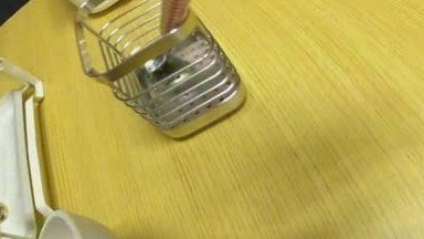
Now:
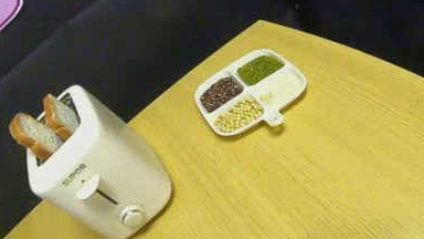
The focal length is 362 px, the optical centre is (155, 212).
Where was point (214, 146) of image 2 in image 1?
out of view
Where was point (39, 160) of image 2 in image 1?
out of view
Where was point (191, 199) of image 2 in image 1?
out of view
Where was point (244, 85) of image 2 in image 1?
out of view
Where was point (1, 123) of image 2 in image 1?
out of view
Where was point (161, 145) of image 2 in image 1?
out of view
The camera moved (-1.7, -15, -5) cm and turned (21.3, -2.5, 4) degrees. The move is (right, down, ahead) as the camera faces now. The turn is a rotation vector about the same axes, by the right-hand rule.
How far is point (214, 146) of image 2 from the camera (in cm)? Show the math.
Match in image 1: out of view, so can't triangulate
Depth by eye ≈ 48.9 cm
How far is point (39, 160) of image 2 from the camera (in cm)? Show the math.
Match in image 1: out of view, so can't triangulate
Depth by eye ≈ 44.9 cm
